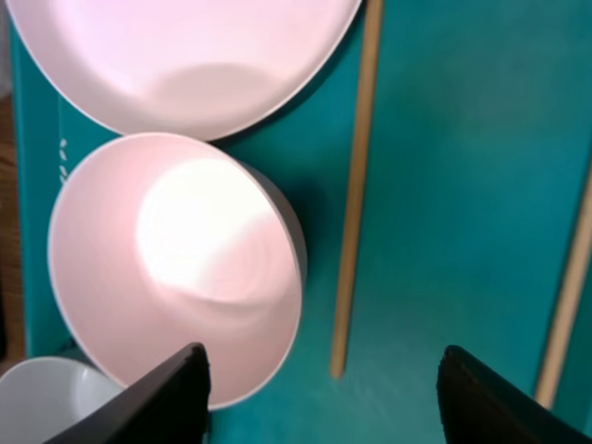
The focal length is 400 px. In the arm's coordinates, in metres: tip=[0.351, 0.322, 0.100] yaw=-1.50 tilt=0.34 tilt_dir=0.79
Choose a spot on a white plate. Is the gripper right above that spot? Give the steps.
White plate: at (184, 67)
Where the gripper would land: (370, 256)
Offset right in the image: about -0.095 m
Offset up in the image: about 0.091 m
Image right, in the arm's axes = (cos(yaw), sin(yaw)) = (cos(-1.50), sin(-1.50)) = (0.071, -0.997)
Image up, in the arm's axes = (-sin(yaw), cos(yaw)) = (0.997, 0.071)
Move = offset right * image right + offset up * image up = -0.095 * (0.071, -0.997) + 0.091 * (0.997, 0.071) = (0.084, 0.101) m
New position = tip + move = (0.351, 0.322) + (0.084, 0.101) = (0.435, 0.423) m
Distance to move = sqrt(0.084^2 + 0.101^2) = 0.131 m
Lined up (within 0.02 m)? 0.131 >= 0.02, so no
